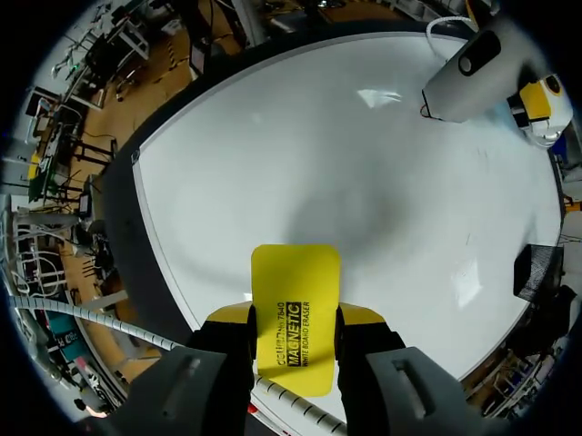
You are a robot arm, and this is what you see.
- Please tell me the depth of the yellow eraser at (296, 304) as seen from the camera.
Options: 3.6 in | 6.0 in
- 3.6 in
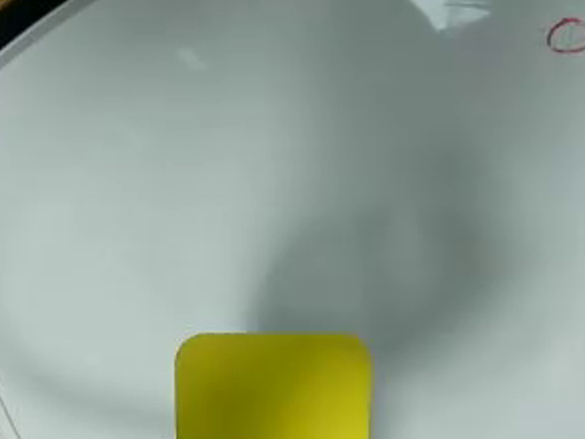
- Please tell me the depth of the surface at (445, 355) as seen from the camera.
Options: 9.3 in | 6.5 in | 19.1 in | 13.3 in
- 6.5 in
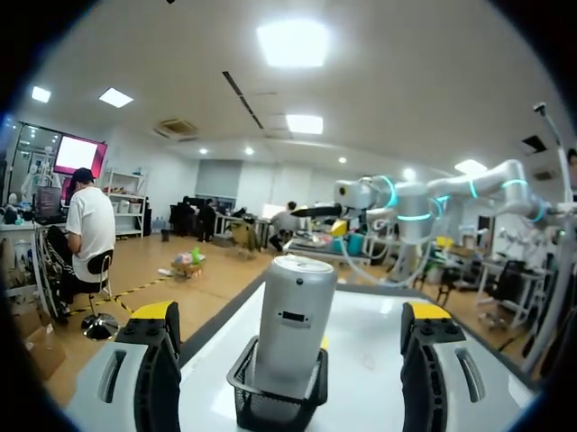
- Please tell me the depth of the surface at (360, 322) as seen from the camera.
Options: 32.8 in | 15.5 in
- 15.5 in
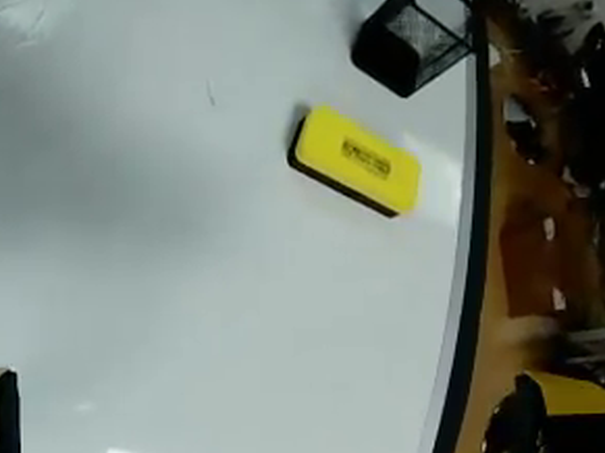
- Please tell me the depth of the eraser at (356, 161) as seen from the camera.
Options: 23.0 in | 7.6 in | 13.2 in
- 13.2 in
